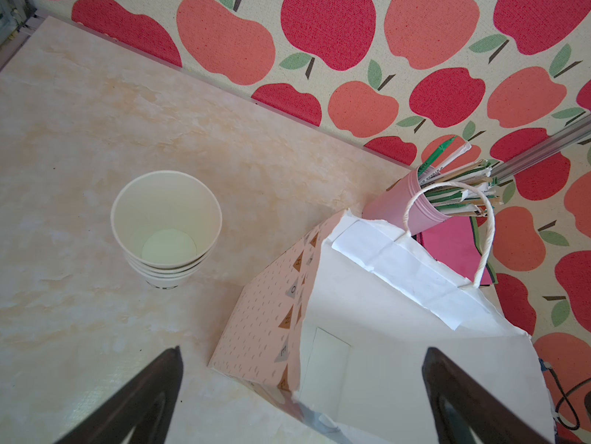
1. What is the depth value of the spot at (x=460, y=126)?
0.656 m.
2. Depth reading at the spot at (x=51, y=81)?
0.381 m.
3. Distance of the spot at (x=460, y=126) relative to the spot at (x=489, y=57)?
0.176 m.
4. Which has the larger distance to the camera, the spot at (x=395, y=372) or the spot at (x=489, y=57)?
The spot at (x=489, y=57).
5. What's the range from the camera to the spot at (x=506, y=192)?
0.777 m.
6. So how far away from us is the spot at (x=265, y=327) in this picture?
0.198 m.
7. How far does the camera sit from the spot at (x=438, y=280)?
0.213 m.
